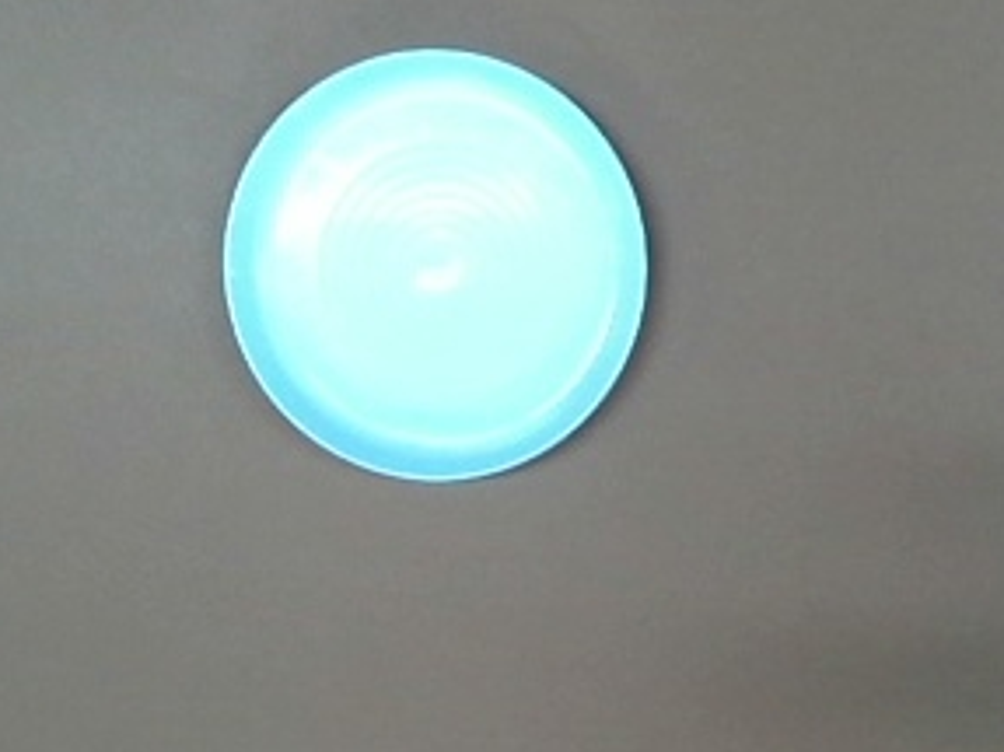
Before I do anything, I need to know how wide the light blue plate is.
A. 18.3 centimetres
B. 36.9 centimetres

A

